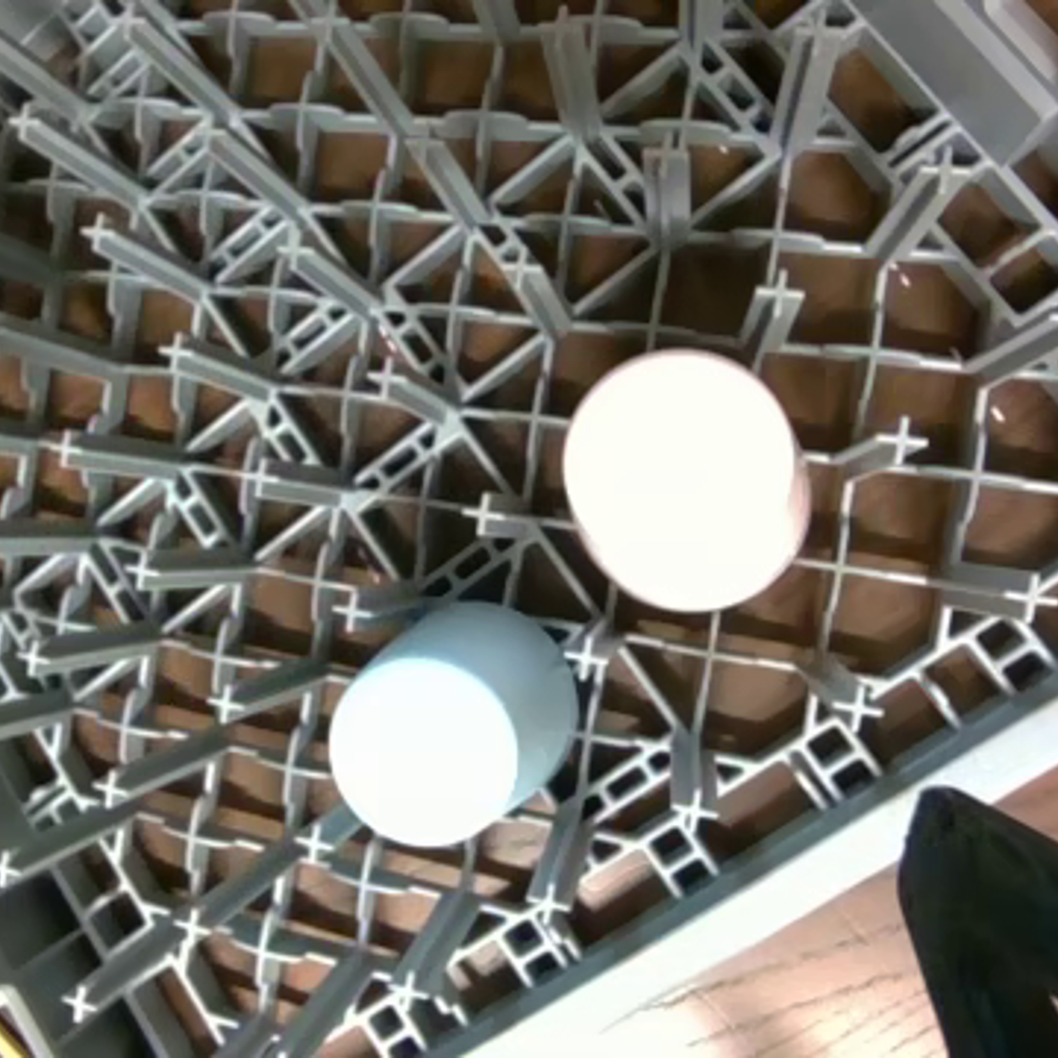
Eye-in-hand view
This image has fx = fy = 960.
breadth of the light blue cup - 60 mm.
the light blue cup observed depth - 274 mm.
